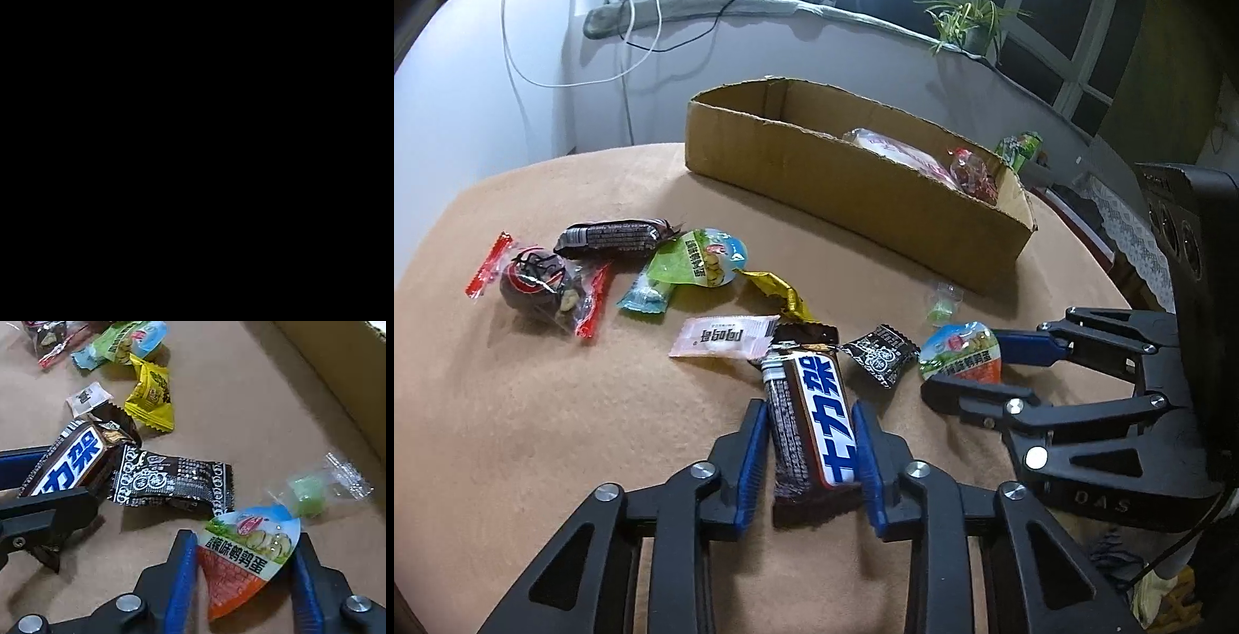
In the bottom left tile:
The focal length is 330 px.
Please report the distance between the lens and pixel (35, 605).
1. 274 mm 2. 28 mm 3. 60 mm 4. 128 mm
4

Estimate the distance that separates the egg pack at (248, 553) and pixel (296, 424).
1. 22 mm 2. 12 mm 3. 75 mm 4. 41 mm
3

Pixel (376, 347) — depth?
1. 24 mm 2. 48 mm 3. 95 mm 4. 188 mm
3

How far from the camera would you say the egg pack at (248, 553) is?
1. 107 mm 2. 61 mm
1

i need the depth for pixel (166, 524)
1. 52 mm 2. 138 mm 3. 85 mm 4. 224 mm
2

